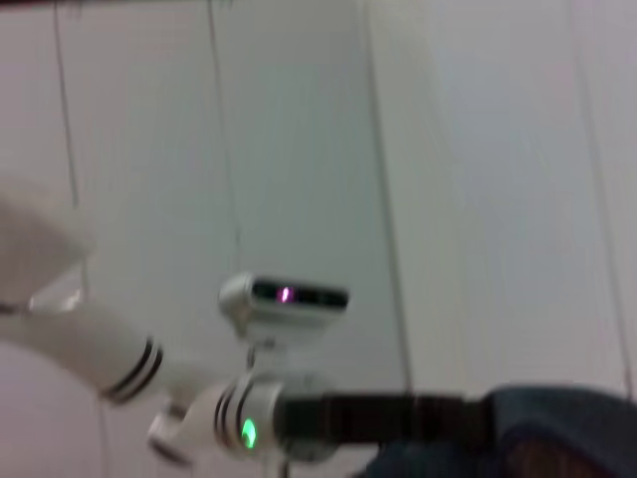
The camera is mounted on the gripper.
Of the spot at pixel (569, 274) and the spot at pixel (365, 175), which lies nearer to the camera?
Answer: spot at pixel (569, 274)
Find which of the spot at pixel (250, 56) and the spot at pixel (442, 113) lies farther from the camera.
Answer: spot at pixel (250, 56)
Distance from camera to the spot at pixel (17, 448): does it exceed 320 cm?
Answer: no
Check whether the distance from the camera to the spot at pixel (345, 338) exceeds 300 cm.
Answer: no
The spot at pixel (409, 282) — depth? Use centimeters. Just the number.
Answer: 118
